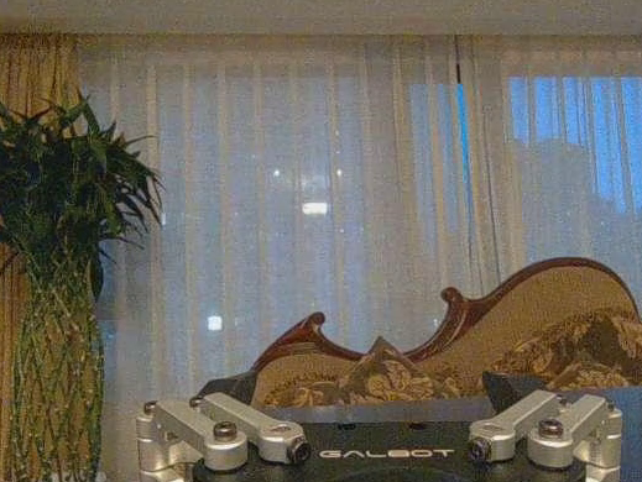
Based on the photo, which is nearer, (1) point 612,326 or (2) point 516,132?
(1) point 612,326

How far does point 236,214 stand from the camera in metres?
2.67

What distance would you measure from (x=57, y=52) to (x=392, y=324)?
222.6 cm

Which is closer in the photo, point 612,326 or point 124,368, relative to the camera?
point 612,326

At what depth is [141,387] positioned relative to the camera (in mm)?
2502

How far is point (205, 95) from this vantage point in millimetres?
2715

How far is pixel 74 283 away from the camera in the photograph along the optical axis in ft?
6.03

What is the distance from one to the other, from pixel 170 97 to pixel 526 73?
6.638 feet

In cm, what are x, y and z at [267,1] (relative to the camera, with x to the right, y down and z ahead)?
(-23.7, -107.6, 226.4)

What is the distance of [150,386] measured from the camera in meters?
2.51

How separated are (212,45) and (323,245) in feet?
4.10

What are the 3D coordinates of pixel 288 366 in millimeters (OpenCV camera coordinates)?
(-125, 493, 1898)

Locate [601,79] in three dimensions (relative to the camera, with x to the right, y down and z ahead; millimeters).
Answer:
(1664, -957, 2842)

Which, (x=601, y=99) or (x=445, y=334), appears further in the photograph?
(x=601, y=99)

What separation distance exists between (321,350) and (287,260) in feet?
2.68

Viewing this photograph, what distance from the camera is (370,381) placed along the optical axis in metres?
1.61

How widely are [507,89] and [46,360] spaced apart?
8.769 feet

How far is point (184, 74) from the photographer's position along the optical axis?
272.1 cm

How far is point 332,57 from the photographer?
108.50 inches

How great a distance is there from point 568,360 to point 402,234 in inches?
46.95

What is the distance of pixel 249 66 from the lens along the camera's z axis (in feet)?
8.98
